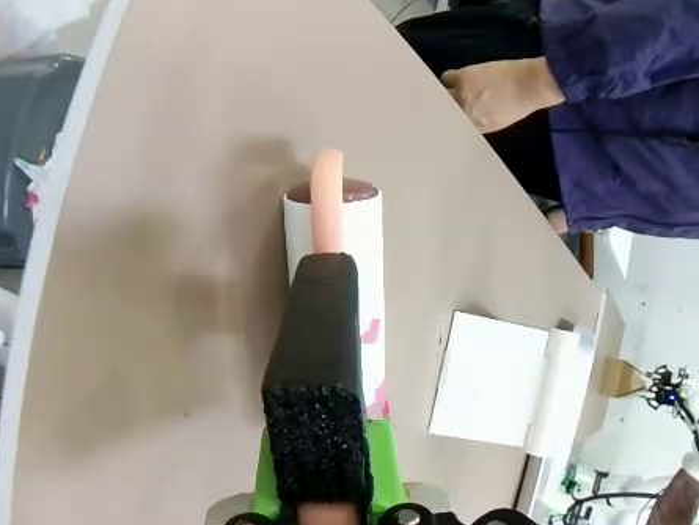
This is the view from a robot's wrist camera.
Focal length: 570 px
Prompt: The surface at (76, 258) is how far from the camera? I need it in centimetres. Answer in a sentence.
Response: The estimated depth of the surface at (76, 258) from the camera is 17.5 centimetres.

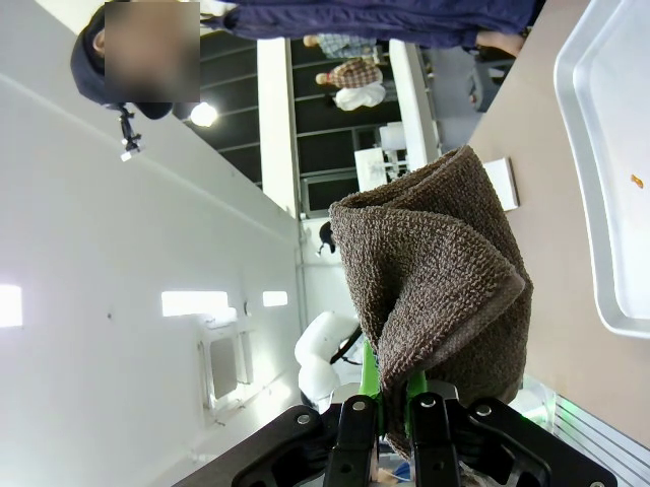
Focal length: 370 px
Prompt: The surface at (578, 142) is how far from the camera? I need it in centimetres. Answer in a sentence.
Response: The estimated depth of the surface at (578, 142) from the camera is 37.7 centimetres.

